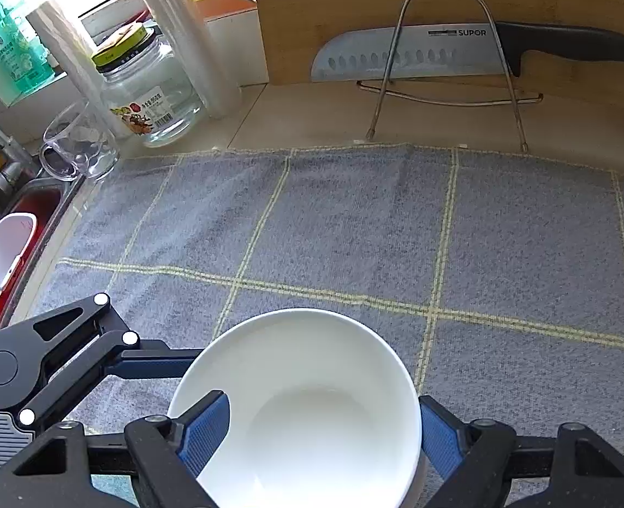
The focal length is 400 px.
knife position in the image ... (471, 50)
grey checked towel pixel ... (526, 271)
range to pixel (110, 420) ... 28.1 cm
range to pixel (612, 367) ... 20.1 cm
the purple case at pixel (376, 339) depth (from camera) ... no purple case visible
